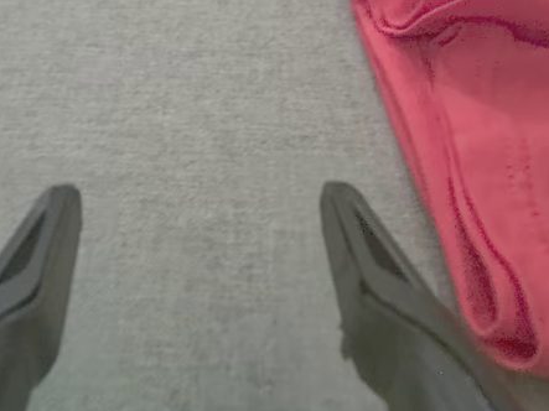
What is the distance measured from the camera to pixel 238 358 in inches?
4.97

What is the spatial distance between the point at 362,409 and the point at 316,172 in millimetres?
58

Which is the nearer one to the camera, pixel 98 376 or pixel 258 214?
pixel 98 376

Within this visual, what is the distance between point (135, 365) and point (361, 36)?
0.123 meters

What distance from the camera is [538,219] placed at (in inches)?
5.69

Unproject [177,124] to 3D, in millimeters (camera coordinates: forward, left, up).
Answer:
(161, 26, 22)

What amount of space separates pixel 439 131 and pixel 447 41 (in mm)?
33

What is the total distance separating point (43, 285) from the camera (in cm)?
8.0

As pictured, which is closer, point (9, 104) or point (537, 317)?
point (537, 317)

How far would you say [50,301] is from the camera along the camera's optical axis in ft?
0.267

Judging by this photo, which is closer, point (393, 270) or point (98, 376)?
point (393, 270)

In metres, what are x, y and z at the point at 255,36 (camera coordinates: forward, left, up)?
(0.189, 0.006, 0.054)

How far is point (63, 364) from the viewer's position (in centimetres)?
12.0

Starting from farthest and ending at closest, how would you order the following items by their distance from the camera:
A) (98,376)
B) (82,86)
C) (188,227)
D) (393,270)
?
(82,86)
(188,227)
(98,376)
(393,270)

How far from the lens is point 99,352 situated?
12.3 cm

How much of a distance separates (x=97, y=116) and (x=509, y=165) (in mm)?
105

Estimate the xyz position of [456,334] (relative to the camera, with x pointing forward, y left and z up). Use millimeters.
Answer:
(80, -22, -16)

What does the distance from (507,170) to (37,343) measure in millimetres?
115

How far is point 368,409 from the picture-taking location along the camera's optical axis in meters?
0.124

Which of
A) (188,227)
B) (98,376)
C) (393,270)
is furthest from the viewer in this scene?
(188,227)

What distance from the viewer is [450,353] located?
7.7 cm

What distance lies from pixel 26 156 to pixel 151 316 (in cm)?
5.6

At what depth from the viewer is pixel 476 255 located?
0.457 feet
